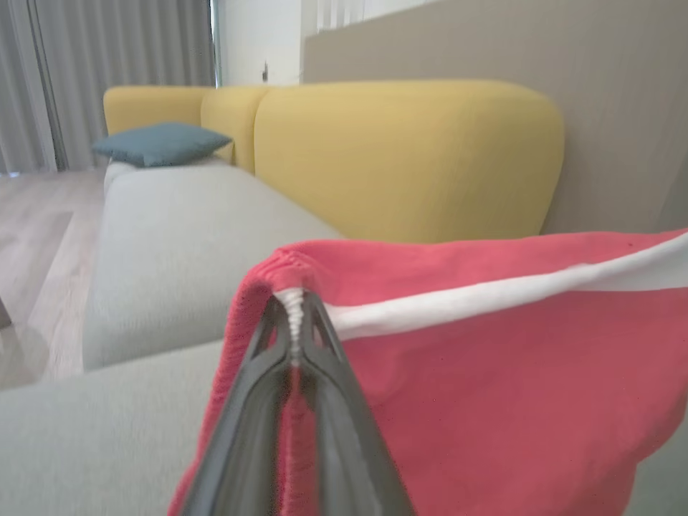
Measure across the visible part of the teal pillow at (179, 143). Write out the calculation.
Physical span ≈ 64.5 cm
Opposite edges: (93, 149), (232, 140)
Apparent span = √((232 − 93)² + (149 − 140)²) = 139 px
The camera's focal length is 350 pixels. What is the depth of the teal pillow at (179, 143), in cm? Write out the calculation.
Distance from the camera = focal length × physical span / apparent span = 350 × 64.5 / 139 = 162.4 cm
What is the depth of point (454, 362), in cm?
14.7
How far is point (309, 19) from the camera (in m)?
1.595
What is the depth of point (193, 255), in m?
0.665
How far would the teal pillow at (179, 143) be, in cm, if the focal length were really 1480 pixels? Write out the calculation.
Distance from the camera = focal length × physical span / apparent span = 1480 × 64.5 / 139 = 686.8 cm
